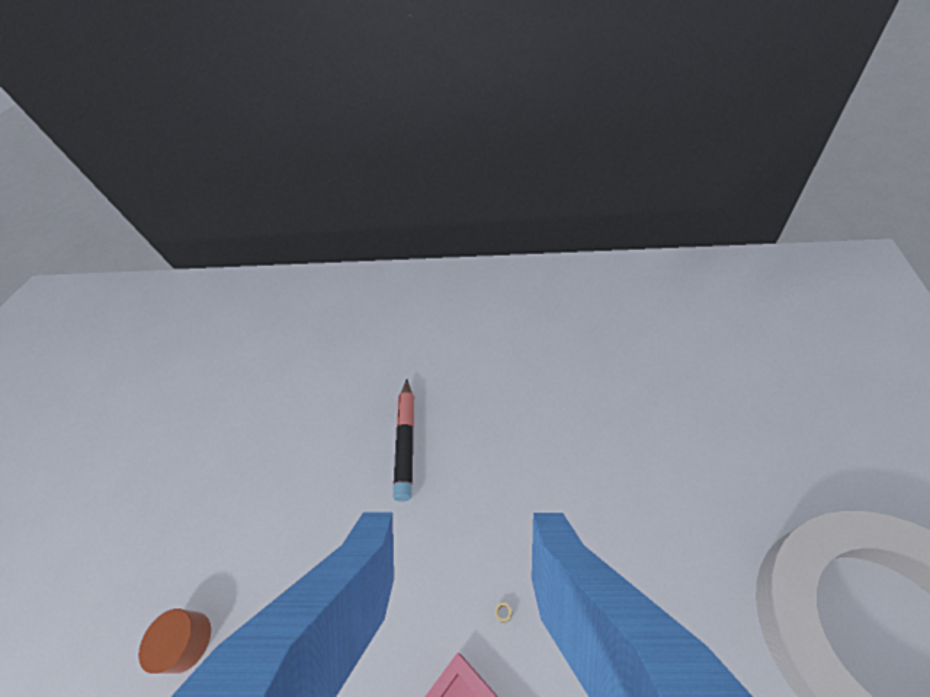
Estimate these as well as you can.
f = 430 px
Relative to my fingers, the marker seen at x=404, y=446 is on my left.
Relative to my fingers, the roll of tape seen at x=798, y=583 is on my right.
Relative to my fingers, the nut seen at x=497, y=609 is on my right.
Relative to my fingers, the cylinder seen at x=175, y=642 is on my left.
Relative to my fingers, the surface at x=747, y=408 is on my right.
